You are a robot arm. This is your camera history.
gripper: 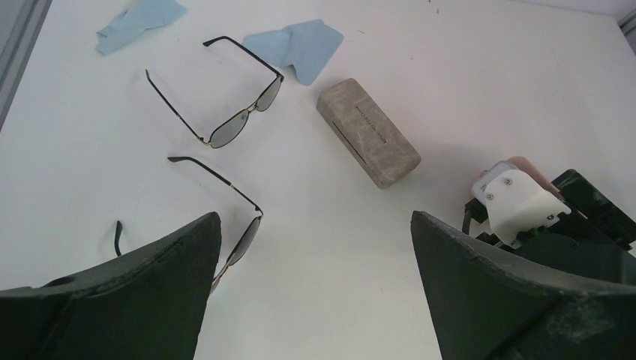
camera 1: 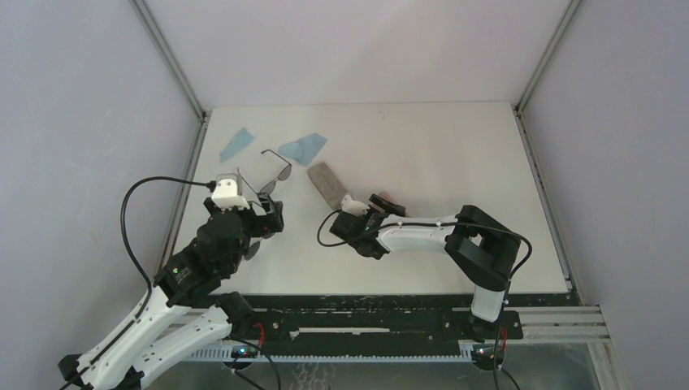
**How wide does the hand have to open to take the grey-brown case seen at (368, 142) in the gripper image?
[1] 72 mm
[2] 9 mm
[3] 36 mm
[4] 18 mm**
[1] 72 mm

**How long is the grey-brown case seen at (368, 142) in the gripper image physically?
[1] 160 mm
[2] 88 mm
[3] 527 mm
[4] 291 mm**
[1] 160 mm

